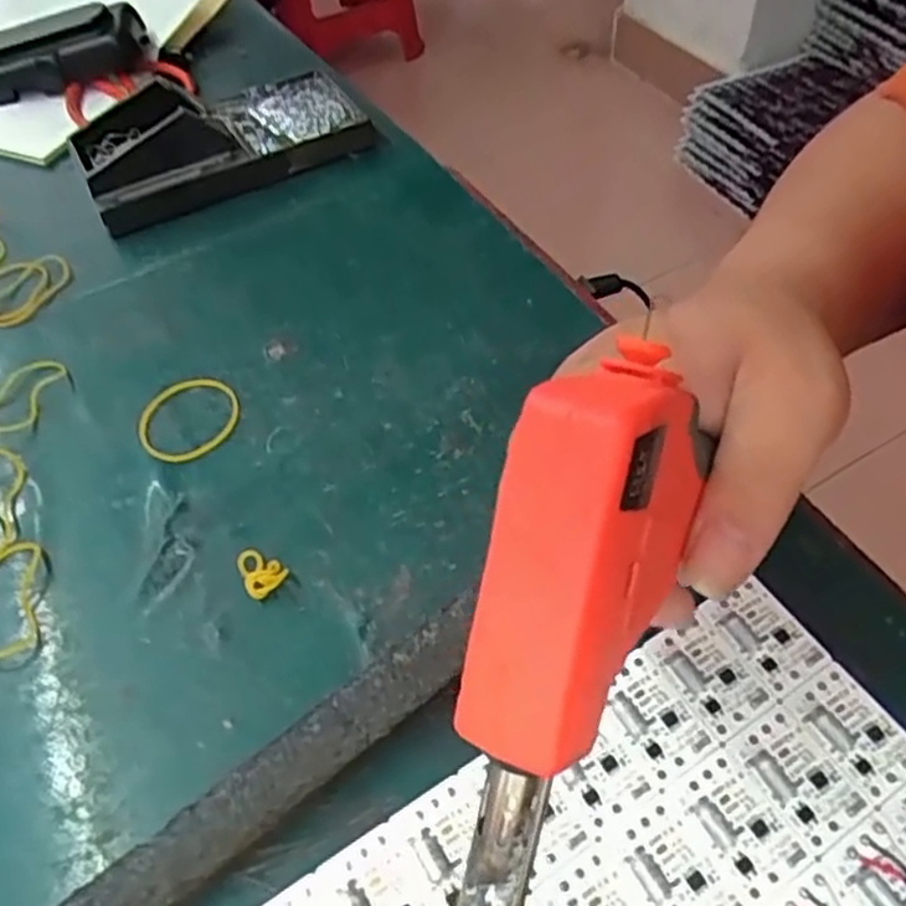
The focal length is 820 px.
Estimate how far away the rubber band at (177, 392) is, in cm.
36.4
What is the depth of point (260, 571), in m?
0.309
